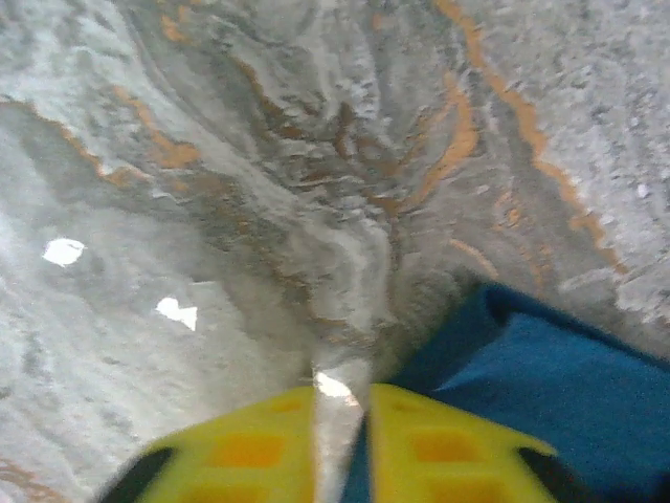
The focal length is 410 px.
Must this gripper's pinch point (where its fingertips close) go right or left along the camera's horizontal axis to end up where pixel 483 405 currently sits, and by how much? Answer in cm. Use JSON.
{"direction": "right", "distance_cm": 3.1}

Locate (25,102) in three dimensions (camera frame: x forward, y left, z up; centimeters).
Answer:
(6.4, 5.0, 2.4)

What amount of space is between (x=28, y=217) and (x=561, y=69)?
9.6 centimetres

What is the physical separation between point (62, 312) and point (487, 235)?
0.274ft

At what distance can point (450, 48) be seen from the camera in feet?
0.22

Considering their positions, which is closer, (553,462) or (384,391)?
(553,462)

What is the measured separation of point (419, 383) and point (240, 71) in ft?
0.23

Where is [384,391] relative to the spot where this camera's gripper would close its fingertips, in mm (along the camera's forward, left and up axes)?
(-9, -8, 7)

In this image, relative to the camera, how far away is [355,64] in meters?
0.07

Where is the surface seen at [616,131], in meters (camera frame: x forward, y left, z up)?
(0.075, -0.051, 0.022)

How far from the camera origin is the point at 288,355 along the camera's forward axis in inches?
3.40

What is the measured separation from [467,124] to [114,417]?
93 millimetres

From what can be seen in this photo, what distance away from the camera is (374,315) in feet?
0.28

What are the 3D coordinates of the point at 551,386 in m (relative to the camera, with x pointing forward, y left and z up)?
(0.091, -0.047, -0.030)

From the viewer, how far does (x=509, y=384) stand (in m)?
0.09

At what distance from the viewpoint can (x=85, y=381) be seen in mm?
84

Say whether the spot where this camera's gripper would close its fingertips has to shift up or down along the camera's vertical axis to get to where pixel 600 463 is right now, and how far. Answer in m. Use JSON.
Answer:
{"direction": "down", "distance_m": 0.018}

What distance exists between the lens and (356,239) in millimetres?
78

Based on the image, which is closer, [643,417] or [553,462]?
[553,462]

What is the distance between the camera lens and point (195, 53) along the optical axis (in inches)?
2.53

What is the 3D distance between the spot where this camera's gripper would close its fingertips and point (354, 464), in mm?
17

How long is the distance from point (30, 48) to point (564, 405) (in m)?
0.12

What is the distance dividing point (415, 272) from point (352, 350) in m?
0.02

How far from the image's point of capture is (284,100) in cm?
6.8
